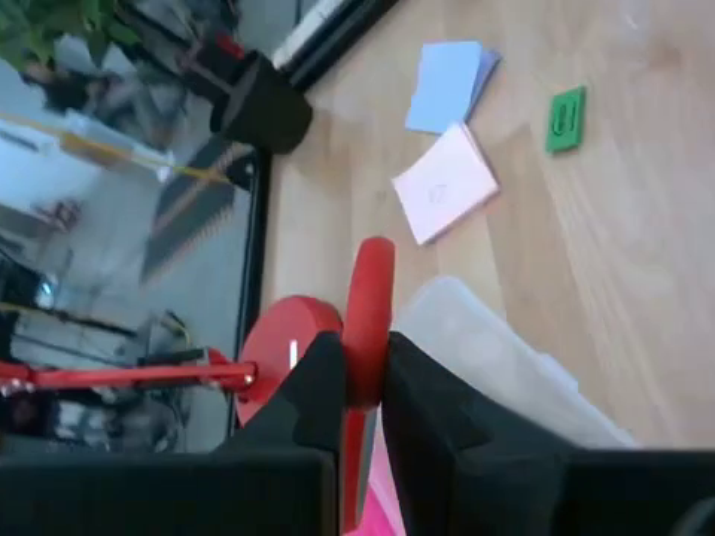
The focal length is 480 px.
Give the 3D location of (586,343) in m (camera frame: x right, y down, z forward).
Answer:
(0.127, 0.042, 0.279)

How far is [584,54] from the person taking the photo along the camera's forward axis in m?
0.350

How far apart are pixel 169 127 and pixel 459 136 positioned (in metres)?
4.630

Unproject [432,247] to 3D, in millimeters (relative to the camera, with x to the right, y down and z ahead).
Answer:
(59, -16, 393)

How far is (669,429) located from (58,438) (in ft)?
10.604

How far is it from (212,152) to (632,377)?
364.3cm

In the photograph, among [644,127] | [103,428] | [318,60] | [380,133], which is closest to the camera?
[644,127]

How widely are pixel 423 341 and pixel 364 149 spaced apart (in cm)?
24.3

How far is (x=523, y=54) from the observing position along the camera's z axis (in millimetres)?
393

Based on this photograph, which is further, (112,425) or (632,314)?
(112,425)

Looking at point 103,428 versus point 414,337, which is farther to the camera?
point 103,428

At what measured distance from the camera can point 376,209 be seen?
0.465 m

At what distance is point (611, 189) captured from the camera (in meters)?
0.301

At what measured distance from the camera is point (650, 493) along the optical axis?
0.038 metres

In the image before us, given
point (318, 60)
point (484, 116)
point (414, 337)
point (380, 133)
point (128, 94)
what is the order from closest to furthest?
point (414, 337)
point (484, 116)
point (380, 133)
point (318, 60)
point (128, 94)

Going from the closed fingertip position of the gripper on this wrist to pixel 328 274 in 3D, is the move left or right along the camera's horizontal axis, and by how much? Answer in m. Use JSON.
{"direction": "left", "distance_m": 0.031}

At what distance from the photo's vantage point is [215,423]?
2.290 m

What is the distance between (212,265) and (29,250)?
9.104 feet

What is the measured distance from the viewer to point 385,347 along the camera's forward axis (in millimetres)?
97

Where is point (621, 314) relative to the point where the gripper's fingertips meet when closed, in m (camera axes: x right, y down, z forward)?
(0.141, 0.005, 0.161)

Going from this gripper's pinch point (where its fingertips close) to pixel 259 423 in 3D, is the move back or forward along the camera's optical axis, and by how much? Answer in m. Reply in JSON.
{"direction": "back", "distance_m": 0.045}

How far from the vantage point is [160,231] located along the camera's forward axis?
3.890 m

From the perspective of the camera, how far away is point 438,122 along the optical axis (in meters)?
0.432

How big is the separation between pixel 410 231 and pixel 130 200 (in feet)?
16.748

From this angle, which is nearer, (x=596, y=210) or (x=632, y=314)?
(x=632, y=314)

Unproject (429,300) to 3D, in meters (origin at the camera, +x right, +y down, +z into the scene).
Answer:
(0.053, 0.024, 0.370)

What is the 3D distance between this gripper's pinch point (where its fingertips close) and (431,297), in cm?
26.5
